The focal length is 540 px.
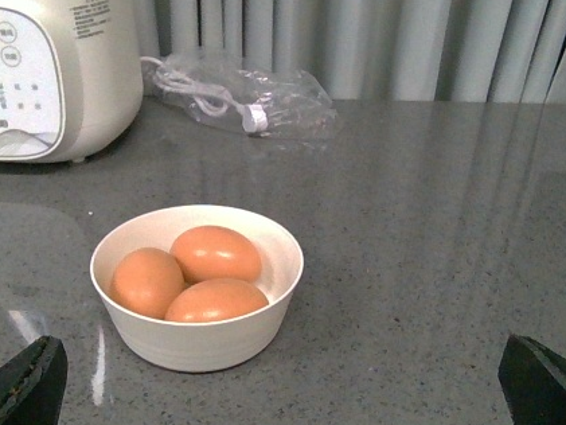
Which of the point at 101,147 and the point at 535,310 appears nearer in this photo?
the point at 535,310

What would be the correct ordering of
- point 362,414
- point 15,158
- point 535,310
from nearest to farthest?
1. point 362,414
2. point 535,310
3. point 15,158

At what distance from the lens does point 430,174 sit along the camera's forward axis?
0.53 m

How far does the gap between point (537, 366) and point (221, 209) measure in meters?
0.27

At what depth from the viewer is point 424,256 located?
40.2cm

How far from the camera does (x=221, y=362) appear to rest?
0.909 ft

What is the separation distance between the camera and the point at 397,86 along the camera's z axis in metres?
0.74

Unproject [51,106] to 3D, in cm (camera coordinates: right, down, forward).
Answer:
(-19.8, -9.1, 44.4)

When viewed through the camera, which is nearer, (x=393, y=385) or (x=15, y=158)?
(x=393, y=385)

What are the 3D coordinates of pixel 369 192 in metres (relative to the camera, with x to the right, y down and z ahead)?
(0.075, -0.017, 0.488)

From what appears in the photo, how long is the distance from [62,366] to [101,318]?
23.4cm

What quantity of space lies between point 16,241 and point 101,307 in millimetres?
111

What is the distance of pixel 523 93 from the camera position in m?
0.75

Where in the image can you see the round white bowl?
(198, 323)

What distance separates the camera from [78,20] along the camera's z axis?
438mm

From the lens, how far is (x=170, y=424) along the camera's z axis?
0.25m

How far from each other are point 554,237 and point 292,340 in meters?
0.25

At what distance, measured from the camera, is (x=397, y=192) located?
1.609 feet
